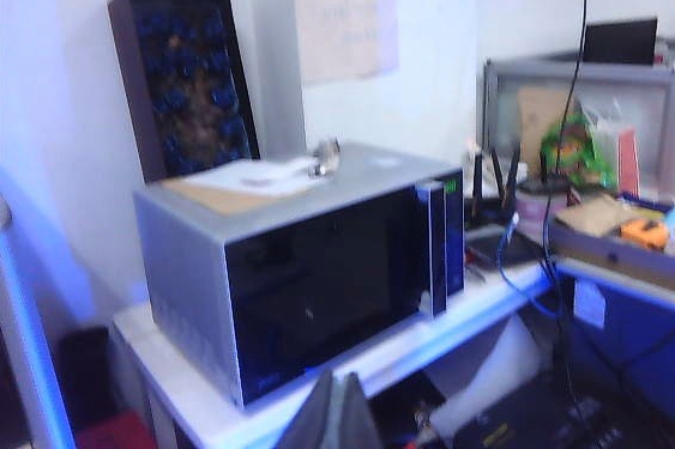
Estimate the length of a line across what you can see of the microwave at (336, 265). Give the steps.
Real size ≈ 54.6 cm
Edges: (152, 304), (463, 240)
Size in the image = √((463 - 152)² + (304 - 240)²) = 318 px
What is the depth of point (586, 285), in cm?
110.3
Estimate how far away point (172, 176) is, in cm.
108.4
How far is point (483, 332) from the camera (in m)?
1.143
